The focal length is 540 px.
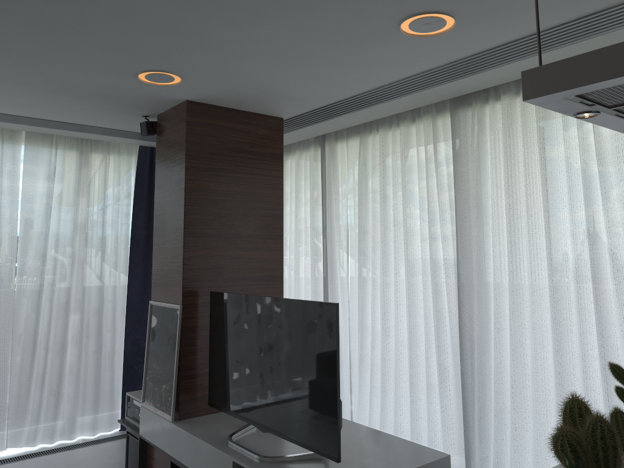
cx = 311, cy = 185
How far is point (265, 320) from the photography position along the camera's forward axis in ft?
9.65

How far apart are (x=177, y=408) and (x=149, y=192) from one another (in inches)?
91.1

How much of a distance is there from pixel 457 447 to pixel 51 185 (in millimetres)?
3724

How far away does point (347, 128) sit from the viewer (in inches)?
181

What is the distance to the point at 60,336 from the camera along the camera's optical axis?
14.8 feet

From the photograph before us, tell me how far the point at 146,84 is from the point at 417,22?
1.71 meters

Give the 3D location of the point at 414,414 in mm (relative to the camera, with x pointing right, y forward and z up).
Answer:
(718, 3762, -1594)

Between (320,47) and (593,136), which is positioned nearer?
(320,47)

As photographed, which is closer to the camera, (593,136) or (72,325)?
(593,136)

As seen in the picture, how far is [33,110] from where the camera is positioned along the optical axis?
151 inches

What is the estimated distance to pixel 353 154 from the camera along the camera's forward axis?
4499mm

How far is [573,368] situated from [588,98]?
2.42 m

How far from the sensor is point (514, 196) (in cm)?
327

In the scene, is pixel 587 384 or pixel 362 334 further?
pixel 362 334

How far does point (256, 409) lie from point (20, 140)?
3.08 meters

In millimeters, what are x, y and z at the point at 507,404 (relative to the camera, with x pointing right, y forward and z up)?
(1181, 3256, -1321)

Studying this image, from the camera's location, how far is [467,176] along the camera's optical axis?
357cm

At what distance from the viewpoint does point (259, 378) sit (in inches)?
116

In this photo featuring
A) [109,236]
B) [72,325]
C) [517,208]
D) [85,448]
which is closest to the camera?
[517,208]

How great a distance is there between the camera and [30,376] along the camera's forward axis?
14.1 ft

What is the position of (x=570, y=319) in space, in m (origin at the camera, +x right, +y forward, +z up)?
(1.44, 2.99, -0.74)

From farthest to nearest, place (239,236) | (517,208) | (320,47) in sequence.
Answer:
(239,236), (517,208), (320,47)

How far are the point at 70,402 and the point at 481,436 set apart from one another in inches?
130
